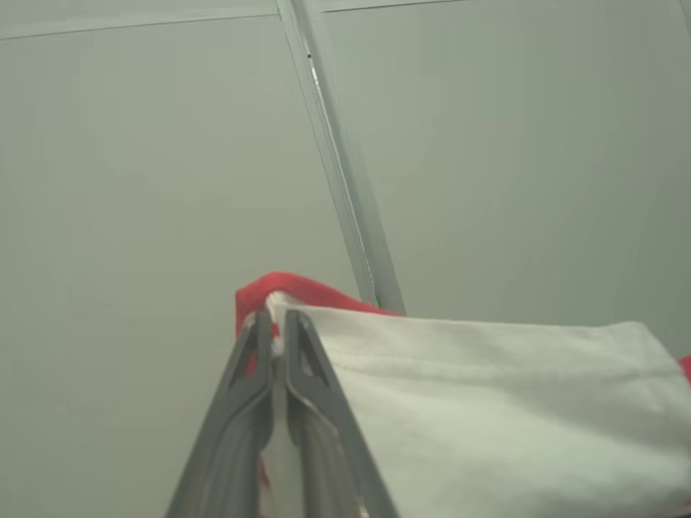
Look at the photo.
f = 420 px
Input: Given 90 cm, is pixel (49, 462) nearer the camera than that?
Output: Yes
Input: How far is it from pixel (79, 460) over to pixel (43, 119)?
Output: About 47.1 cm apart.
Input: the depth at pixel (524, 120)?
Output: Pixel (524, 120) sits about 89.3 cm away.
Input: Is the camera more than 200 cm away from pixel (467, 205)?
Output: No
